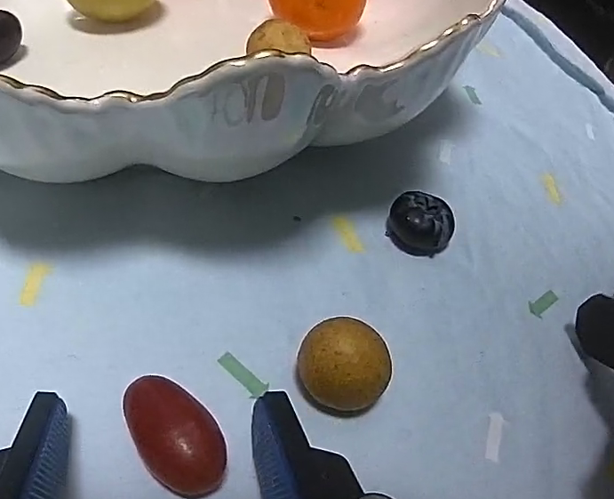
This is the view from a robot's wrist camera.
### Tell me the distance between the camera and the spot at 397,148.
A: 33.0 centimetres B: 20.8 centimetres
B

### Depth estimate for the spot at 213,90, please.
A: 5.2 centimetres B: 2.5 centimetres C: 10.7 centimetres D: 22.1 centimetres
C

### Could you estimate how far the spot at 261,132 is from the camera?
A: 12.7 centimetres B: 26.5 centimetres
A

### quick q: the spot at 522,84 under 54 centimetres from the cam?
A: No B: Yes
B

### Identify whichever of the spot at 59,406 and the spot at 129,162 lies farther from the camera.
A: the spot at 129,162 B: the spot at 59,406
A

